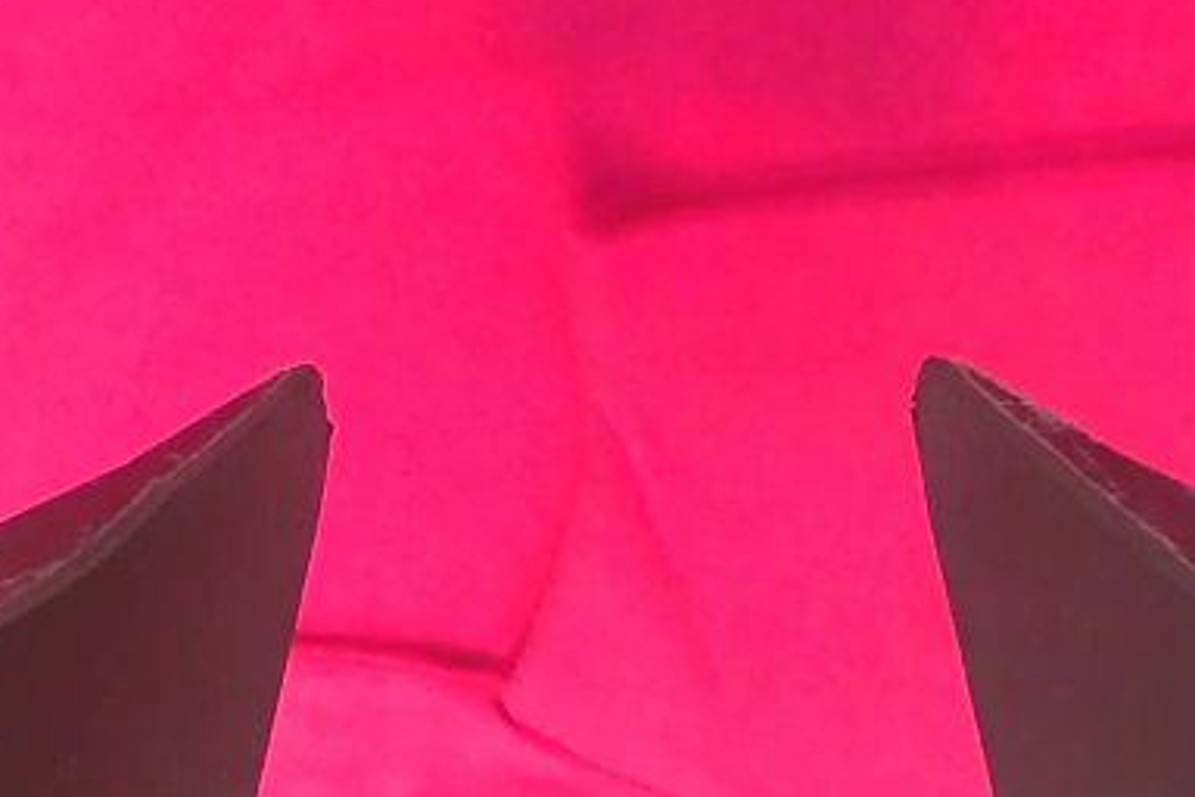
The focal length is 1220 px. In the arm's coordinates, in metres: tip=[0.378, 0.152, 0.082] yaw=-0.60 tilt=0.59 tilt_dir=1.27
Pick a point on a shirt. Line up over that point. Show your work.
Shirt: pixel (658, 104)
Spot straight below the gripper: (698, 232)
Error right in the picture: about -0.007 m
Error up in the picture: about 0.022 m
Picture right, in the arm's axes = (cos(yaw), sin(yaw)) = (cos(-0.60), sin(-0.60)) = (0.825, -0.565)
Picture up, in the arm's axes = (-sin(yaw), cos(yaw)) = (0.565, 0.825)
Move = error right * picture right + error up * picture up = -0.007 * (0.825, -0.565) + 0.022 * (0.565, 0.825) = (0.007, 0.022) m
New position = tip + move = (0.378, 0.152) + (0.007, 0.022) = (0.385, 0.174) m
Distance to move = sqrt(0.007^2 + 0.022^2) = 0.023 m
Lined up before the move (within 0.02 m)? 0.023 >= 0.02, so no
